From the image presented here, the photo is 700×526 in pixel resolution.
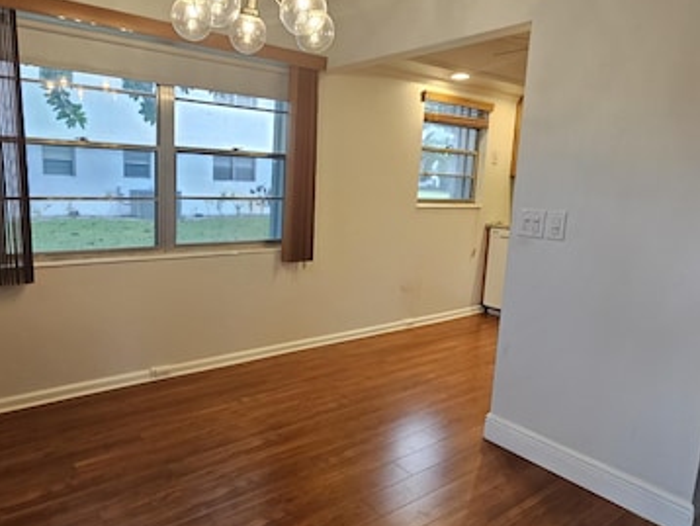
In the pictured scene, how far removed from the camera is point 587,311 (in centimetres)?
242

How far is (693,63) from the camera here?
2.04 metres

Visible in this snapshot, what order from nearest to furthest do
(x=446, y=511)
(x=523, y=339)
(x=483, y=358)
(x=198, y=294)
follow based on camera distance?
(x=446, y=511) → (x=523, y=339) → (x=198, y=294) → (x=483, y=358)

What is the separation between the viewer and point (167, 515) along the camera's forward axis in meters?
1.98

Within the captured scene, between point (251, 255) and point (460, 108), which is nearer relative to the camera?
point (251, 255)

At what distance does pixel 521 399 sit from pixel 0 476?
2.46 meters

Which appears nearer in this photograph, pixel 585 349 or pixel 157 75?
pixel 585 349

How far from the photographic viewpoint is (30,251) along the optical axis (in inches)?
100.0

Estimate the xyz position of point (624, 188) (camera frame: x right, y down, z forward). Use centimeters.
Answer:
(112, -31, 226)

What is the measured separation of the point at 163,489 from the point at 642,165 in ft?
7.86

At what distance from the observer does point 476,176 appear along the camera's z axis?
5.30 m

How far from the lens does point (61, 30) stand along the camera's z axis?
8.37ft

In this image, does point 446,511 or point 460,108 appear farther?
point 460,108

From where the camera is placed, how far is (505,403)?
277cm

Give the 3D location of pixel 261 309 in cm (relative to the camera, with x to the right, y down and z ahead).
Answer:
(-67, 34, 370)

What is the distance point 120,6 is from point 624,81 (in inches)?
99.8

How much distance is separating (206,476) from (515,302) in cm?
170

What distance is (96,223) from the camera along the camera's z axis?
9.47ft

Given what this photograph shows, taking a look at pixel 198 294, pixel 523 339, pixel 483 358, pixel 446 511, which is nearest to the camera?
pixel 446 511

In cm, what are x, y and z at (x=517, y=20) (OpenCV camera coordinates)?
(78, -116, 252)

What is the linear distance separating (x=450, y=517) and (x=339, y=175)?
2555 mm

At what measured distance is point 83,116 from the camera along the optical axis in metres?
2.71

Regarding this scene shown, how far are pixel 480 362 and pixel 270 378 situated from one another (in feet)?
5.30
